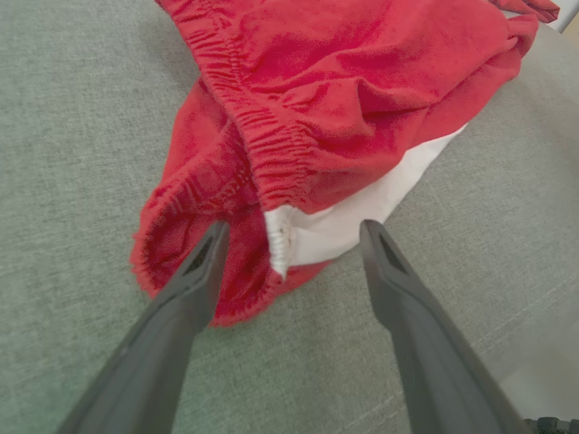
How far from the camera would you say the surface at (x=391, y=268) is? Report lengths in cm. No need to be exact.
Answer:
I'd estimate 9 centimeters.
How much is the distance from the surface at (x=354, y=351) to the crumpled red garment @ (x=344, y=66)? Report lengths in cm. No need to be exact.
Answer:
~12 centimeters
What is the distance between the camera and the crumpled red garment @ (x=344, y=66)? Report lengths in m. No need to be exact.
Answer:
Estimated at 0.15 meters.
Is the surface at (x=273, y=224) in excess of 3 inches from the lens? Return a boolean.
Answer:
True
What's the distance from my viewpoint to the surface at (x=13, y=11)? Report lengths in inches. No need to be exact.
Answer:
The depth is 6 inches.
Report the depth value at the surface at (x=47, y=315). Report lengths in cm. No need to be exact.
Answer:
9 centimeters.
